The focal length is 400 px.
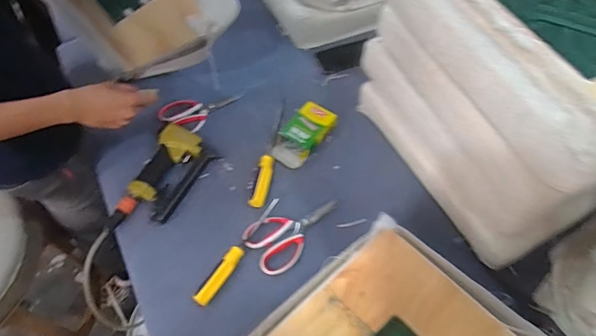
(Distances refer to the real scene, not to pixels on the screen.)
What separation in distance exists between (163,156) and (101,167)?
0.152 metres

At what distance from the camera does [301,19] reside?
106.4cm

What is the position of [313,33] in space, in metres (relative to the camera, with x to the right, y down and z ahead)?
(0.041, -0.360, 1.073)

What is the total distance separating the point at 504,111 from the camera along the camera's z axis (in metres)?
0.542

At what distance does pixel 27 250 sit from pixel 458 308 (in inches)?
34.89

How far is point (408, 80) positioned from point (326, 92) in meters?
0.274

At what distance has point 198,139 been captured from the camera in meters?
0.877

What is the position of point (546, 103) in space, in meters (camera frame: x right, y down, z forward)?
(0.306, -0.079, 0.492)

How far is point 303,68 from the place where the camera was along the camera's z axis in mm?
1052

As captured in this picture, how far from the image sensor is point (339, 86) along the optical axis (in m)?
1.010

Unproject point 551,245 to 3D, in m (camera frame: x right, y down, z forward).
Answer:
(0.475, 0.144, 0.746)

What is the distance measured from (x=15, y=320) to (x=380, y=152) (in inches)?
59.60

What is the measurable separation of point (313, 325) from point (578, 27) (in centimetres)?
60.8

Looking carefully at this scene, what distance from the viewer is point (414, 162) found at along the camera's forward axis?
2.662ft

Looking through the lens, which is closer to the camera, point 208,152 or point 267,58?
point 208,152

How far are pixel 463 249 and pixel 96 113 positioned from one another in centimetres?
70.2

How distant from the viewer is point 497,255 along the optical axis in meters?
0.678

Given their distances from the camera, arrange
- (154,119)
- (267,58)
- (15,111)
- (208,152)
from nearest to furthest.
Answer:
(15,111) < (208,152) < (154,119) < (267,58)

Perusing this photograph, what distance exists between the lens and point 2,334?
1.460 m

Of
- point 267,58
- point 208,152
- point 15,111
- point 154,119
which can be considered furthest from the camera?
point 267,58

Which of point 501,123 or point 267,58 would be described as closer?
point 501,123

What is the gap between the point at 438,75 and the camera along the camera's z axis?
2.166 feet

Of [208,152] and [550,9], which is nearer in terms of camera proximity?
[550,9]
